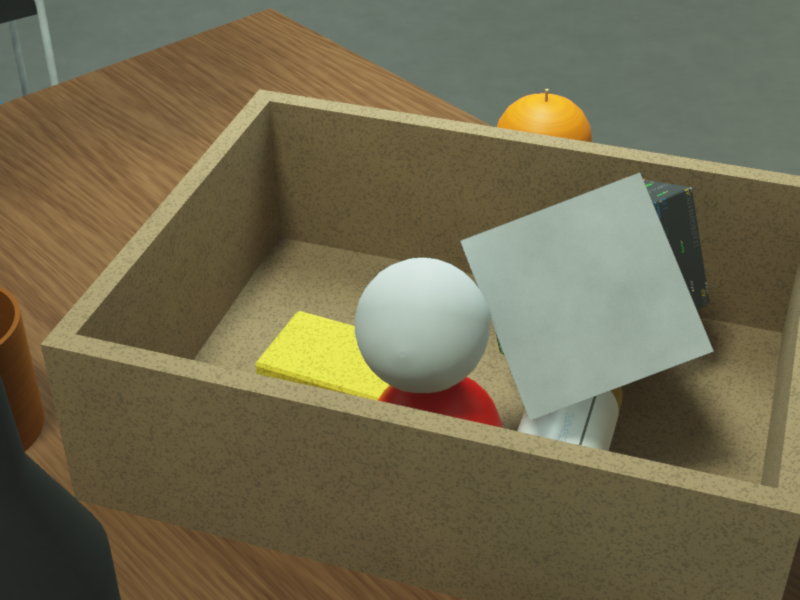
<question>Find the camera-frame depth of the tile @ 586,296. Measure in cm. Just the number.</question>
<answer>70.6</answer>
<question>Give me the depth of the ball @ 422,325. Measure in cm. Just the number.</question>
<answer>66.7</answer>
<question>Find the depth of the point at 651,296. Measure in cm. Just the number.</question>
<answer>70.4</answer>
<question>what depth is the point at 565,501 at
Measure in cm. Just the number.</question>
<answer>63.3</answer>
